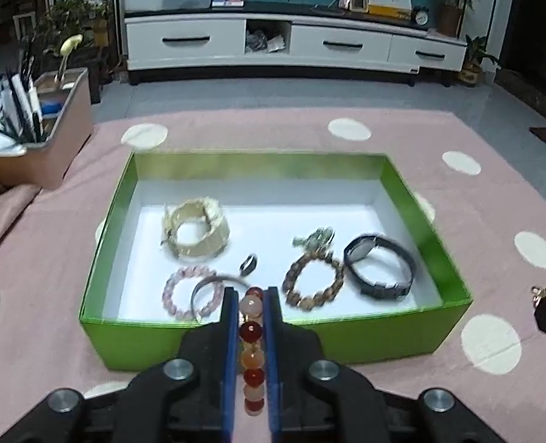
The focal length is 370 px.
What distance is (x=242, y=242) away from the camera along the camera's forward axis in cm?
37.4

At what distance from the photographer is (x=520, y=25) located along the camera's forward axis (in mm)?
2151

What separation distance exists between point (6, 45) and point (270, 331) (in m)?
3.903

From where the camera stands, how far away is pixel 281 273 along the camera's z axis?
348mm

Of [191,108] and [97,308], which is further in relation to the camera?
[191,108]

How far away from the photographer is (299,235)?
1.281ft

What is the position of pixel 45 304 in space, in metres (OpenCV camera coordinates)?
(-0.205, 0.079, 0.288)

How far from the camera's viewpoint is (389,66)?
6.485ft

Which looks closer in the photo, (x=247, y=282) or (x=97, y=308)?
(x=97, y=308)

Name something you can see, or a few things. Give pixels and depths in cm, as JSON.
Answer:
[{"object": "green box", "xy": [151, 334], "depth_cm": 21.6}]

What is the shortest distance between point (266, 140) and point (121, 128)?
0.741 ft

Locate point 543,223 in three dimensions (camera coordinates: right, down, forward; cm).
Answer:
(40.4, 0.9, 44.8)

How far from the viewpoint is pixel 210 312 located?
0.305 metres

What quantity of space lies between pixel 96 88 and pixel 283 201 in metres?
1.531

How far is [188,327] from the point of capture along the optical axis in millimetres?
214

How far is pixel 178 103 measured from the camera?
1.630 meters

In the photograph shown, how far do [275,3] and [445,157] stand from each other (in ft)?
5.670
